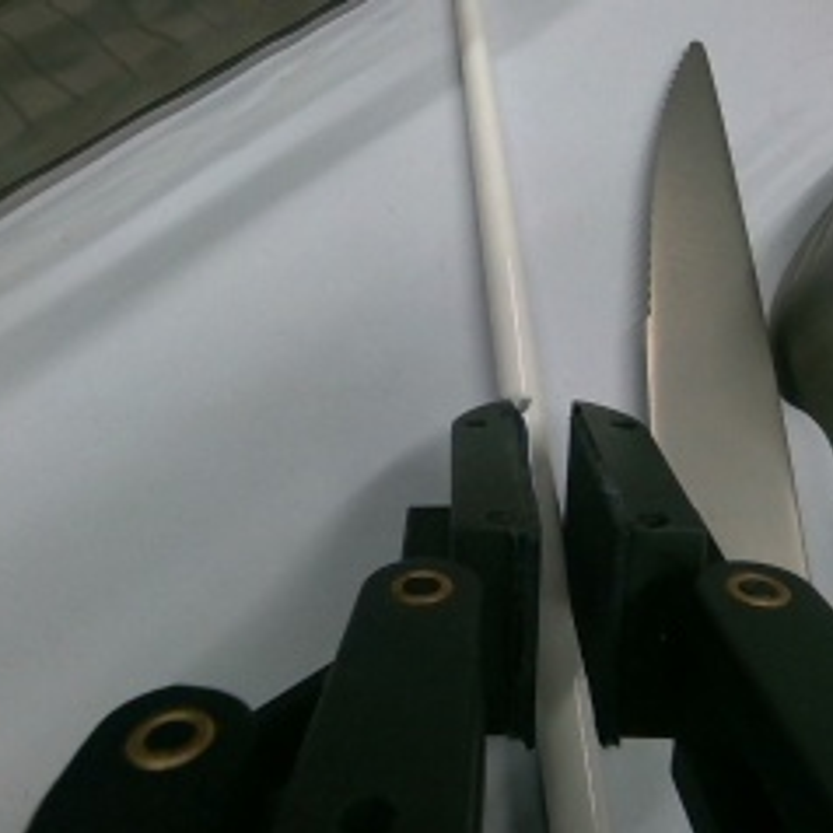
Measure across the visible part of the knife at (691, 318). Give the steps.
Actual span ~ 1.9 cm
Edge pixels: (649, 326), (759, 307)
Apparent span = sqrt((759 - 649)**2 + (326 - 307)**2) = 112 px
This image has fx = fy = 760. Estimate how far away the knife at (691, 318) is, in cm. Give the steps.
Depth = focal length * actual span / apparent span = 760 * 1.9 / 112 = 12.9 cm
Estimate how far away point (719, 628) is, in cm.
6.4
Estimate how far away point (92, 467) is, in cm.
11.4
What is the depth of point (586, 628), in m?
0.08
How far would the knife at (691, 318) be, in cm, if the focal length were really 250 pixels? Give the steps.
Depth = focal length * actual span / apparent span = 250 * 1.9 / 112 = 4.2 cm
